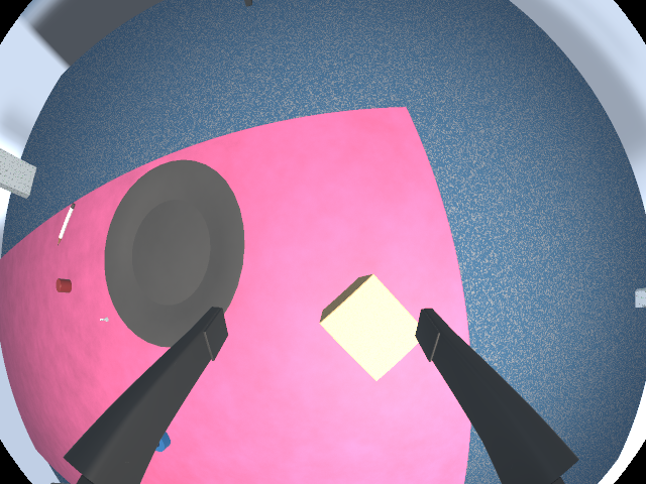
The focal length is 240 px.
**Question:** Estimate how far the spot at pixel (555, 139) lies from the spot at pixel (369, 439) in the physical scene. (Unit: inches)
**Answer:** 80.9in

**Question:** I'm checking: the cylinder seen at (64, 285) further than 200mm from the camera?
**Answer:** Yes

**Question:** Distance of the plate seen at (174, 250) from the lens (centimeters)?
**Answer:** 27.4cm

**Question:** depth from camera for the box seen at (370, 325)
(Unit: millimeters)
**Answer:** 170mm

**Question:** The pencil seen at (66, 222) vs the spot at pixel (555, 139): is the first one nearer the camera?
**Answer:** Yes

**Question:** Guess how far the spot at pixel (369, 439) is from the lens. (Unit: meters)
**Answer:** 0.227m

